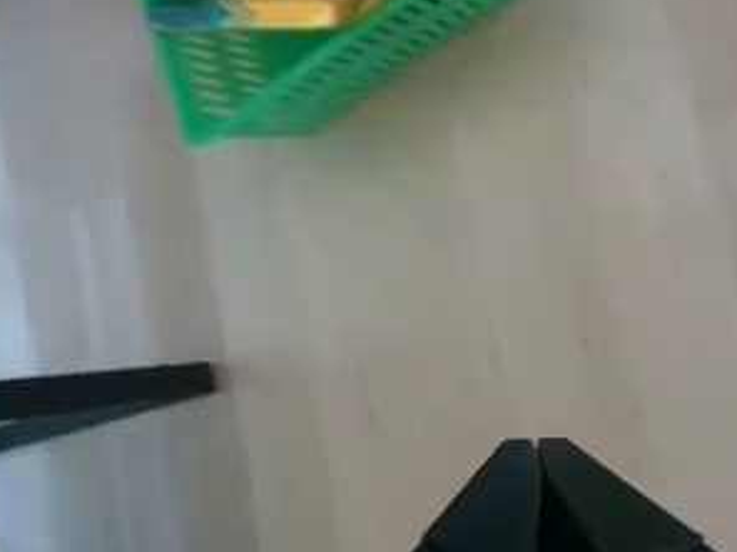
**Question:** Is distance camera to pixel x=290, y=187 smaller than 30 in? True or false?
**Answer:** true

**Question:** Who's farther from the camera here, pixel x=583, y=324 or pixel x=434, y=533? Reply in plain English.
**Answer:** Between pixel x=583, y=324 and pixel x=434, y=533, the greater distance from the camera belongs to pixel x=583, y=324.

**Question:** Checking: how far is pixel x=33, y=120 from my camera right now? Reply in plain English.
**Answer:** The estimated depth of pixel x=33, y=120 from the camera is 19.1 in.

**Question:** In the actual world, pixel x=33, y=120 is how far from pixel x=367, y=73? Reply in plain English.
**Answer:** As the crow flies, pixel x=33, y=120 to pixel x=367, y=73 is 9.5 in.

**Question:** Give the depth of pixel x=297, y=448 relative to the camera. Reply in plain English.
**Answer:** The estimated depth of pixel x=297, y=448 from the camera is 14.5 in.

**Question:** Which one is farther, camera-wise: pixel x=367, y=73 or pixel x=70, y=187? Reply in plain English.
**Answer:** Comparing how far pixel x=367, y=73 and pixel x=70, y=187 are from the camera, the farther is pixel x=70, y=187.

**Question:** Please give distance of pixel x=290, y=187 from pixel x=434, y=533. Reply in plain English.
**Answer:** The actual distance between pixel x=290, y=187 and pixel x=434, y=533 is close to 12.4 in.

